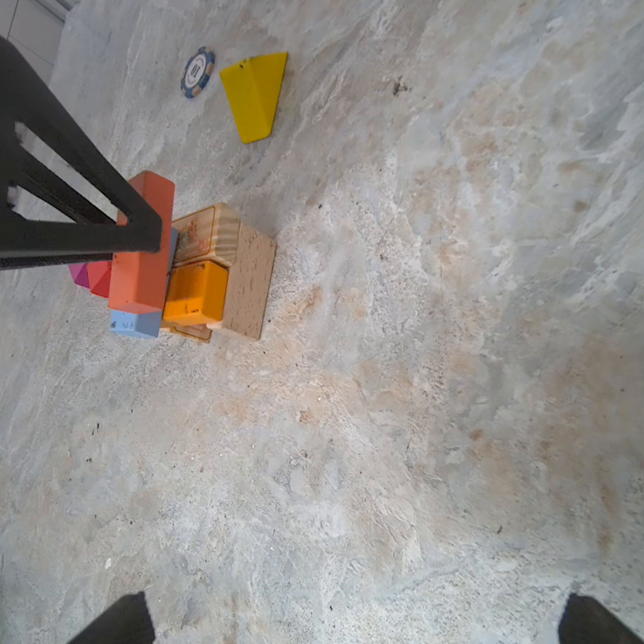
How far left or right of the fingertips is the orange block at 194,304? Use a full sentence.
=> The lateral move that lines the hand up with the orange block at 194,304 is 8.2 centimeters left.
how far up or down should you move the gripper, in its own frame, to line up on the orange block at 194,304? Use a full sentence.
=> The gripper's vertical error to the orange block at 194,304, expressed in its own frame, is 2.1 centimeters up.
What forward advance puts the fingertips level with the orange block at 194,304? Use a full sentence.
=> Looking down the gripper's axis, the fingertips are behind the orange block at 194,304 by 15.7 centimeters.
